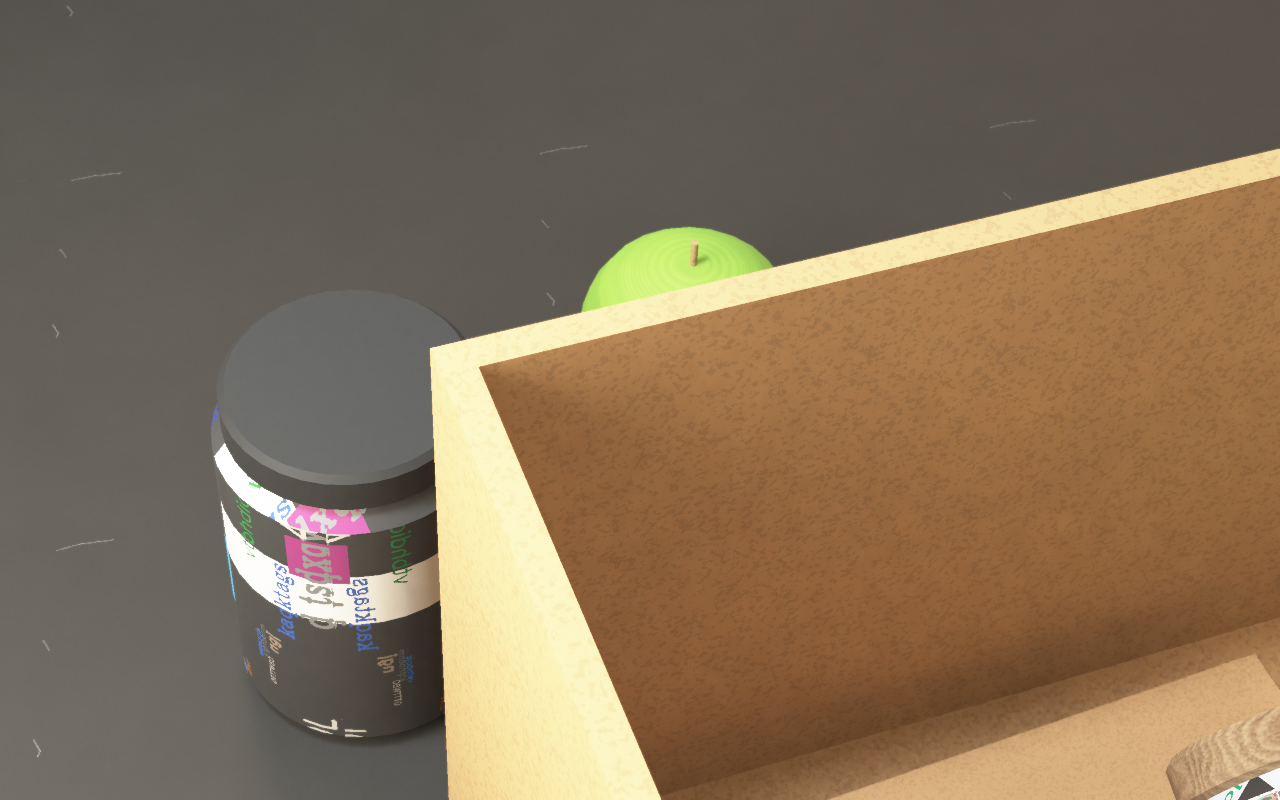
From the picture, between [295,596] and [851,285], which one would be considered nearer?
[851,285]

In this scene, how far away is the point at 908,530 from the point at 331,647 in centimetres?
17.6

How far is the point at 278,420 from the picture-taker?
700 mm

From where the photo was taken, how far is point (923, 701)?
78.2 centimetres

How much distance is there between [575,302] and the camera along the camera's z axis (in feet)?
2.989

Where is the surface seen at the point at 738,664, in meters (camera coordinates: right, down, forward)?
(0.029, 0.078, 0.728)

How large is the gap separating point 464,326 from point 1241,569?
0.290 m

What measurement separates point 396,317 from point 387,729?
135 mm

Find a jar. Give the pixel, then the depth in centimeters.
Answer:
[335,509], 69.6 centimeters

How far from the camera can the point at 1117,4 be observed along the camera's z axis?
1.036m

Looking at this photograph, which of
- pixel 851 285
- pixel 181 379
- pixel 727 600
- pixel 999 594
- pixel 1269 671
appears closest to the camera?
pixel 851 285

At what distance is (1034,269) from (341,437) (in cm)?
19.9

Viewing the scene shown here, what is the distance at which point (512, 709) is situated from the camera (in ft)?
1.980

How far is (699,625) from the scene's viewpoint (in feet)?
2.316

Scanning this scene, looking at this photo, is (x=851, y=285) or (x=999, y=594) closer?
(x=851, y=285)

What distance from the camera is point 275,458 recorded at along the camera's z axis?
2.265 ft

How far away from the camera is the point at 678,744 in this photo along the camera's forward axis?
749 mm

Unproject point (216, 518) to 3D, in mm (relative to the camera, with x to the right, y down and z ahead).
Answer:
(-143, 40, 838)
